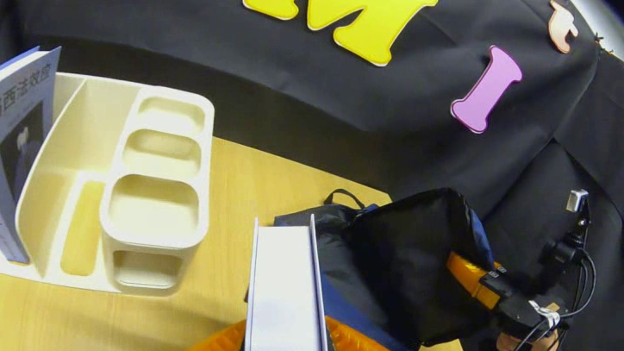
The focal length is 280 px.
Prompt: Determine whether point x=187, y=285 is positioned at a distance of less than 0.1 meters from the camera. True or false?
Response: False

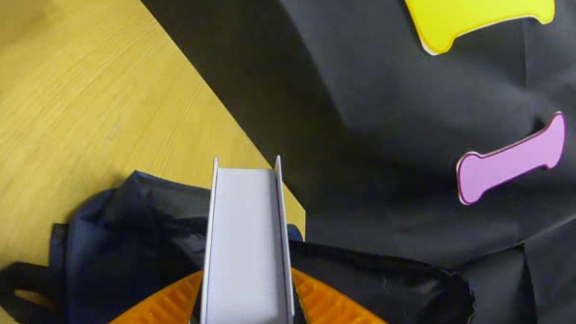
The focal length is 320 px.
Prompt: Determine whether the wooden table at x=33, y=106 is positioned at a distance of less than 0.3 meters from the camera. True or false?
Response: True

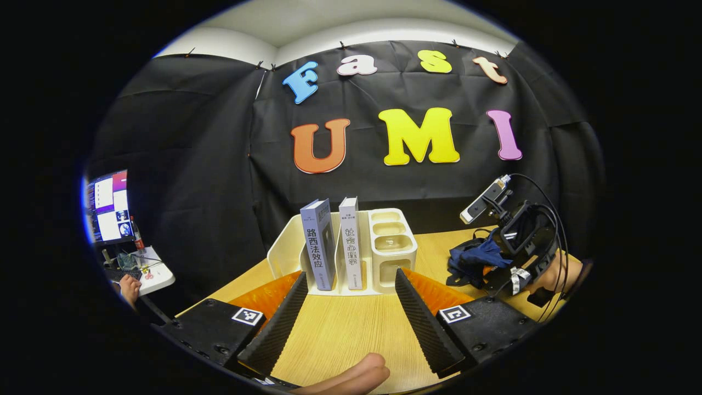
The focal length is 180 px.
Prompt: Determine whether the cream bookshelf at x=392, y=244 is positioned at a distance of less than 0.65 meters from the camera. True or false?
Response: True

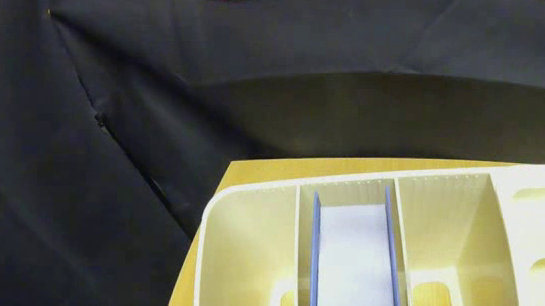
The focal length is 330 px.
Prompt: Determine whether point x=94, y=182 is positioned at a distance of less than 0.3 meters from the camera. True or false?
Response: False

